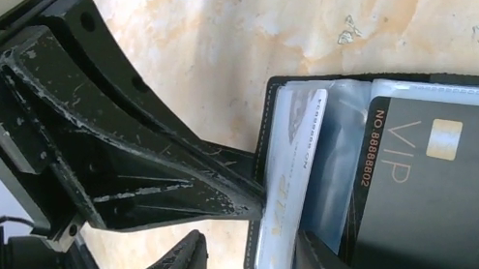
<question>Facing the lens head-on, would the dark grey credit card at <455, 164> be off to your left or right?</question>
<answer>Left.</answer>
<question>A person faces the camera. To push the pale credit card at <298, 110> toward the dark grey credit card at <455, 164>, which way should they slide it, their right or left?</question>
<answer>Left.</answer>
